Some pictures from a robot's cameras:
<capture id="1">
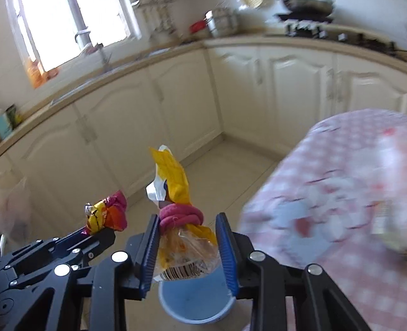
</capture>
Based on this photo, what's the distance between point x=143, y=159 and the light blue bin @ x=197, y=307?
approximately 34.0 in
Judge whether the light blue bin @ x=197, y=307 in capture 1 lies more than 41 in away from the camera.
no
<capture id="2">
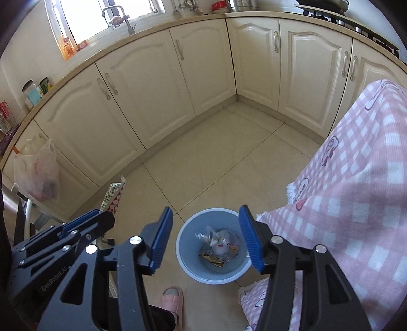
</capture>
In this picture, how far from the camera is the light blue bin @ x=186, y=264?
approximately 16.5 in
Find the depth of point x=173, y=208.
approximately 32.1 in
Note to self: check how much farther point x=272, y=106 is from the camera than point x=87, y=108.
approximately 16.1 in
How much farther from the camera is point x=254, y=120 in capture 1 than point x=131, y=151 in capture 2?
10.7 in
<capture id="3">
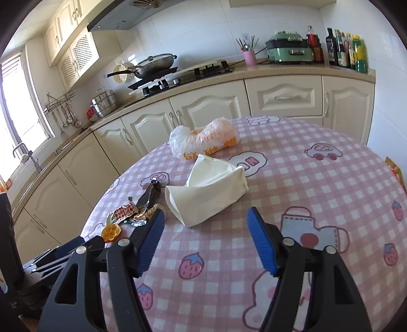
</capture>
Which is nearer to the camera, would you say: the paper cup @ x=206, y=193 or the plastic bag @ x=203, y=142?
the paper cup
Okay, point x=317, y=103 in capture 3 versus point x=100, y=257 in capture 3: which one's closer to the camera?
point x=100, y=257 in capture 3
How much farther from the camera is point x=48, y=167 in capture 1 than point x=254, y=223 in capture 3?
25.8 in
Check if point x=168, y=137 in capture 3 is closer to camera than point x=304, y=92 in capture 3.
no
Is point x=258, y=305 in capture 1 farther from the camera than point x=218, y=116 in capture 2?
no
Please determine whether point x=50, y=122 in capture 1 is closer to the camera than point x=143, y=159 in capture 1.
yes
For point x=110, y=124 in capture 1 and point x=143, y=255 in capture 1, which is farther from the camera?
point x=110, y=124 in capture 1
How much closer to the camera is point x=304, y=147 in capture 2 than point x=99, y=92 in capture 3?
11.8 in
